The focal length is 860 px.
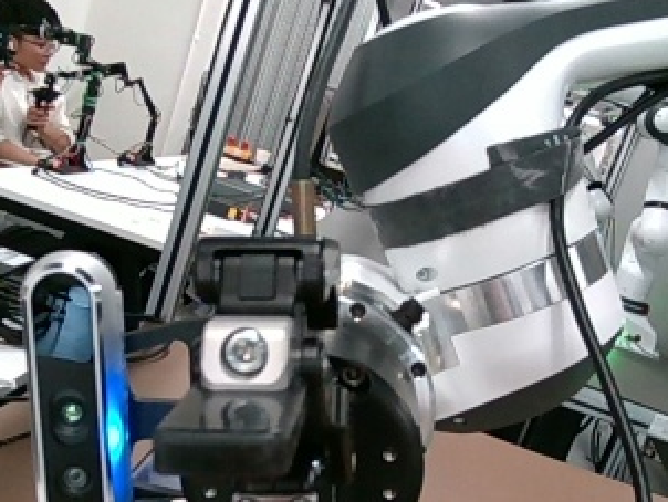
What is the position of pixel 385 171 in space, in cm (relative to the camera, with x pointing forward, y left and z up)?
(38.2, -2.3, 3.4)

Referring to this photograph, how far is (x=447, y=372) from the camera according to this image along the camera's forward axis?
371 mm

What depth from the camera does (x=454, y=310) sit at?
371 millimetres

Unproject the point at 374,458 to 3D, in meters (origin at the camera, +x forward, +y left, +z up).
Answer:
(0.270, -0.013, -0.067)

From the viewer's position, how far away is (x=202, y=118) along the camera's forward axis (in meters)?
1.344

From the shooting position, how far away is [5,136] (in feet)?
8.664

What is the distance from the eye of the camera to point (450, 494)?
1085 mm

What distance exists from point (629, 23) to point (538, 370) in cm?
15.8

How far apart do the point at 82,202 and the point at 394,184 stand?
1.900 meters

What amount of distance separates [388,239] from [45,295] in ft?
0.622

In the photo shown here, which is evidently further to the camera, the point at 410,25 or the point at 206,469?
the point at 410,25

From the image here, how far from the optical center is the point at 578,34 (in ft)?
1.244

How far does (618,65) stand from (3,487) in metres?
0.645

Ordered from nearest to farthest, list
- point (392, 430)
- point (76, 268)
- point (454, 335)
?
point (76, 268), point (392, 430), point (454, 335)

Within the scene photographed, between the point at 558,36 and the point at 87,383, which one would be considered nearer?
the point at 87,383

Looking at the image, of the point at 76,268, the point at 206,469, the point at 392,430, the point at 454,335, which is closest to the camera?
the point at 206,469

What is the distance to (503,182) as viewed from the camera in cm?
36.4

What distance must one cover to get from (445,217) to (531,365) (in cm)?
7.4

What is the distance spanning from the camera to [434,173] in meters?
0.371

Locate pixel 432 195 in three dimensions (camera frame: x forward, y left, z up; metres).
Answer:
(0.373, -0.043, 0.023)

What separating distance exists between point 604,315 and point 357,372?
0.153 metres

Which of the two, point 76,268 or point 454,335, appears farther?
point 454,335

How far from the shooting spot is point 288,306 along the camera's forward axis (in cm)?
16.0
